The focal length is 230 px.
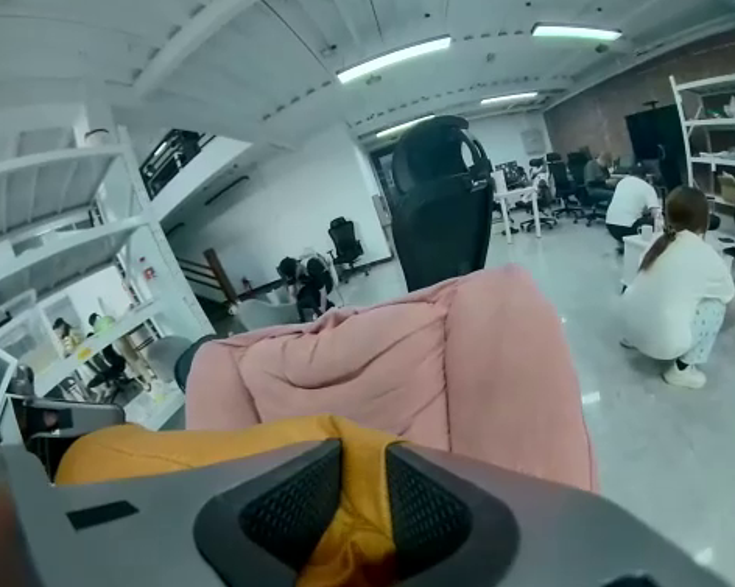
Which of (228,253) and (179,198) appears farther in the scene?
(228,253)

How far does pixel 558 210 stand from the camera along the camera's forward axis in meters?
3.824

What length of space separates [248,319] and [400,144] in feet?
3.740

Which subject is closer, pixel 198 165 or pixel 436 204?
pixel 436 204

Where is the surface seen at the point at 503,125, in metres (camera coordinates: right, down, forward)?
(2.788, -3.533, 4.028)

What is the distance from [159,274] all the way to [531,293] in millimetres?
1443

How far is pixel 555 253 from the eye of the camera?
2.567 metres

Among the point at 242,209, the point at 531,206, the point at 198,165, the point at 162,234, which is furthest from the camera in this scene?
the point at 242,209

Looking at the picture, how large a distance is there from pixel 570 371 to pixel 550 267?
2.808 metres

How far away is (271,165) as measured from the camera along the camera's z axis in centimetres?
410.3

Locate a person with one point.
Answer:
(679, 301)

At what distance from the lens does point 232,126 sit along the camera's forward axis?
2.384 metres

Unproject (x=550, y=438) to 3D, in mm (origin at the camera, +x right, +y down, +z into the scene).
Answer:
(186, 138, 173)

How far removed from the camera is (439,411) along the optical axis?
0.984 feet

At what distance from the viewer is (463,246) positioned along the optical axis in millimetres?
675

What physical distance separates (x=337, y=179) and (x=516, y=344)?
4.585 metres

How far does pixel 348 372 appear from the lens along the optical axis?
0.319 m

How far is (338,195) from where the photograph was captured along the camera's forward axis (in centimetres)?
430.6
